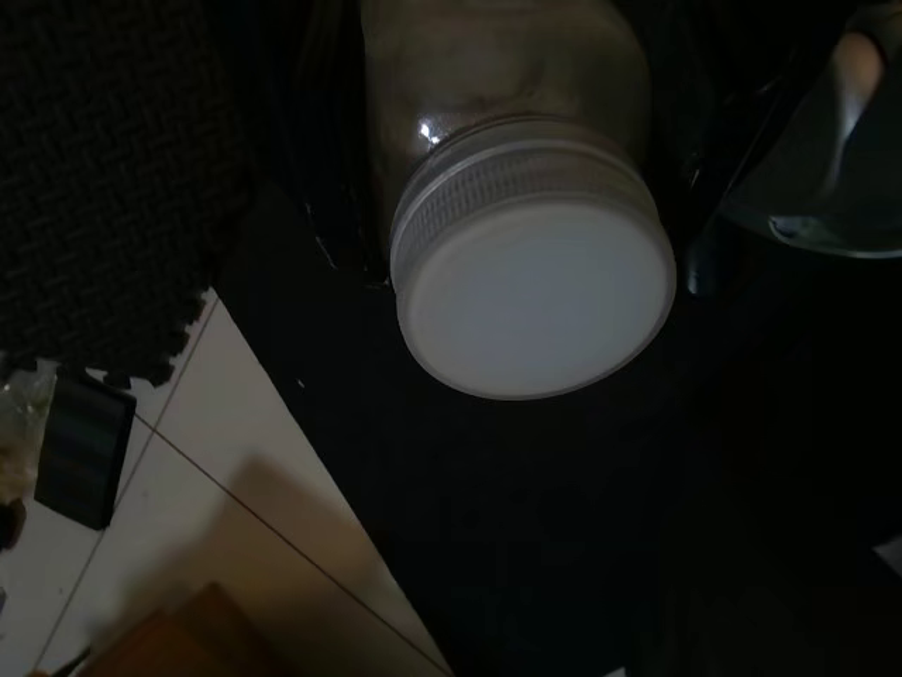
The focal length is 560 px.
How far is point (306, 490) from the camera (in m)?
0.695
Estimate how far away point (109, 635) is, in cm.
80.7
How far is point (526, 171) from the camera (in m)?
0.061
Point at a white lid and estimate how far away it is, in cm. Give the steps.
Pixel: (533, 271)
Edges: (395, 285), (663, 232)
Size in pixels = sqrt((663 - 395)^2 + (285 - 232)^2) = 273 px
Physical size: about 3.2 cm
Distance from the camera = focal length * physical size / size in pixels = 560 * 3.2 / 273 = 6.6 cm
